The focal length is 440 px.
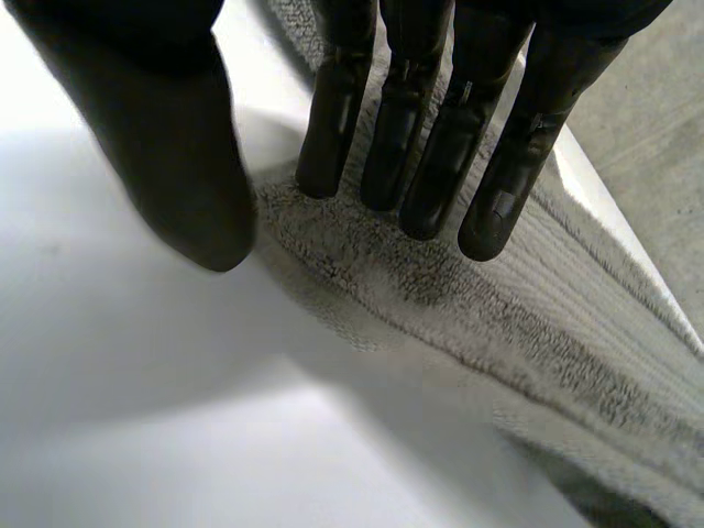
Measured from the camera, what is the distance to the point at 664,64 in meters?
0.575

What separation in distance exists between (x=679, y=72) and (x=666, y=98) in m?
0.034

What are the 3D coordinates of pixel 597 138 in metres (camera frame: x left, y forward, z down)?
(-0.366, 0.630, -0.179)

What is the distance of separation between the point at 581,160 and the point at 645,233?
5.15 inches

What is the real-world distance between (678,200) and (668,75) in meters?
0.170

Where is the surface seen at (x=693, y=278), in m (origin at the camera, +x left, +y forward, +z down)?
(-0.436, 0.541, 0.023)

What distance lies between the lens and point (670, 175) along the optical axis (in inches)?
22.25

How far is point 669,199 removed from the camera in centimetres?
56.4

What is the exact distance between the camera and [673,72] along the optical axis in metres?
0.567

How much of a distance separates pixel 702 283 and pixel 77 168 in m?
0.663

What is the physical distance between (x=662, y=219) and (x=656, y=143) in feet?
0.340

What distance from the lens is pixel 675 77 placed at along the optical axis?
565mm

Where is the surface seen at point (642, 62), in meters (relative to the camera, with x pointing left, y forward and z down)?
(-0.407, 0.593, -0.274)

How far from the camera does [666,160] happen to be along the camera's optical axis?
1.867ft

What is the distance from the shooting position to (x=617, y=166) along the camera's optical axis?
1.999 feet

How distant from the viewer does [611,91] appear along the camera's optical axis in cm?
62.0

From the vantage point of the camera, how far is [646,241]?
0.580 metres

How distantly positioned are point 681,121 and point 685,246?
0.164 m
